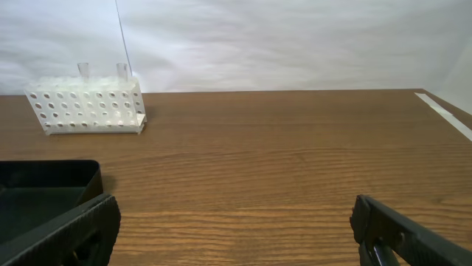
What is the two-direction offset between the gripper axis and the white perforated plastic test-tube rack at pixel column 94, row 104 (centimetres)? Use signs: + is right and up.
[-25.9, -8.2]
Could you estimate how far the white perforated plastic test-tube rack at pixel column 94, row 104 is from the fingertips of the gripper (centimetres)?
42.5
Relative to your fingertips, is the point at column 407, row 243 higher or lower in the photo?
lower
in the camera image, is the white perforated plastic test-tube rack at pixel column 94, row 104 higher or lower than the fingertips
higher
